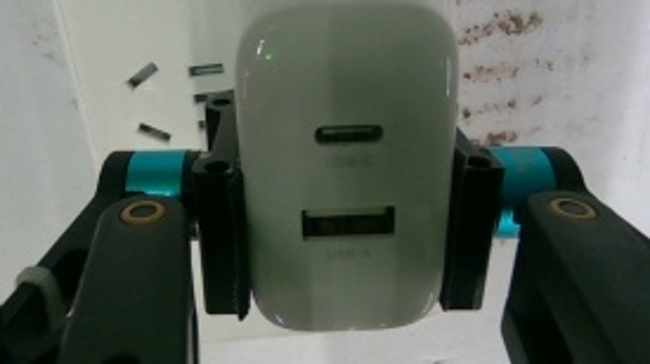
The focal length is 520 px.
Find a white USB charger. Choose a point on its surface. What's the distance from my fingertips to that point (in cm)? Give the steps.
Where the fingertips would meet: at (316, 159), depth ≈ 11.2 cm
White USB charger: at (348, 166), depth ≈ 7.7 cm
Forward = object depth − fingertip depth = 7.7 − 11.2 = -3.5 cm
Right of the fingertips ≈ 0.2 cm
Down from the fingertips ≈ -0.1 cm
Total distance = √(forward² + right² + down²) = √((-3.5)² + 0.2² + (-0.1)²) = 3.5 cm
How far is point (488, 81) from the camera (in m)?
0.147
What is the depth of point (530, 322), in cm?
7.4
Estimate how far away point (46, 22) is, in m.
0.138
